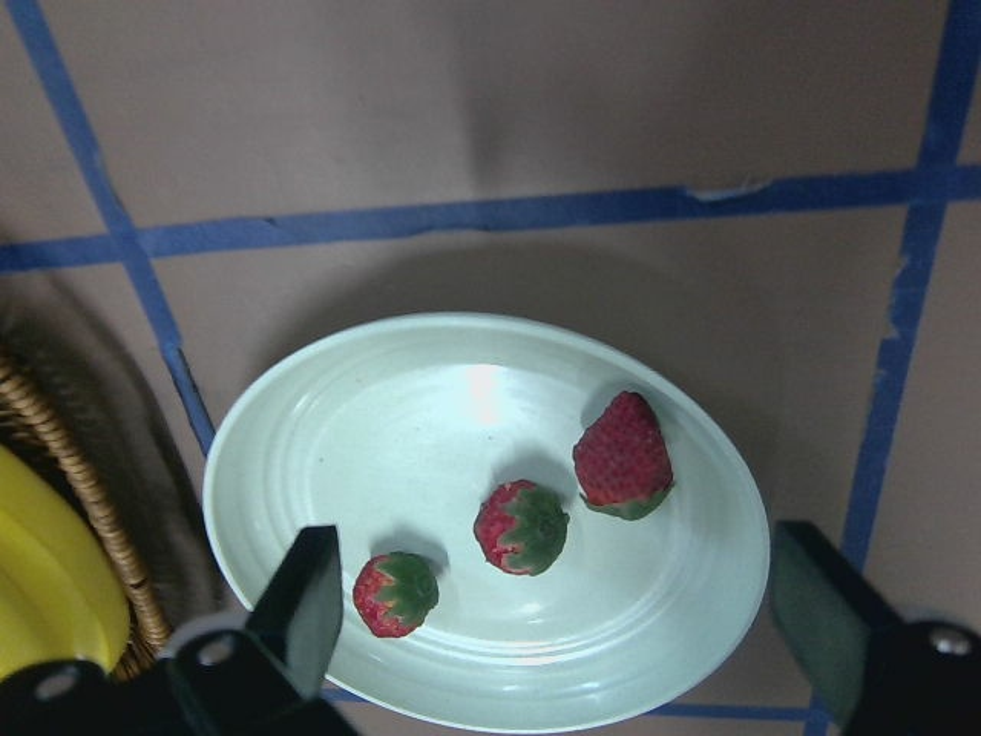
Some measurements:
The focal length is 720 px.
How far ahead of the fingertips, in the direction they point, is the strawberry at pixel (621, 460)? 0.051 m
